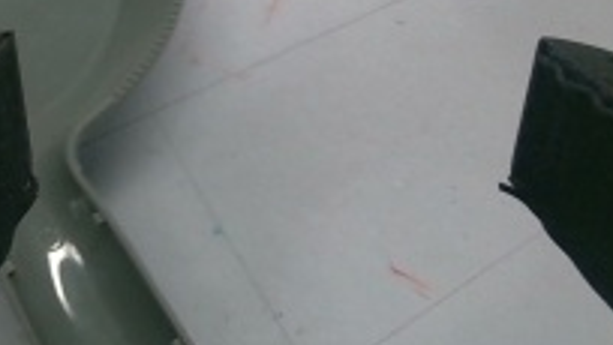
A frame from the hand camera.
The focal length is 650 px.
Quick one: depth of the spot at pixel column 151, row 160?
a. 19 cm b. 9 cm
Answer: a. 19 cm
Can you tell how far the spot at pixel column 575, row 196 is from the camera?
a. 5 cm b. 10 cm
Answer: b. 10 cm
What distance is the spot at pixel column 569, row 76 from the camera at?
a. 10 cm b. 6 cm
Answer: a. 10 cm
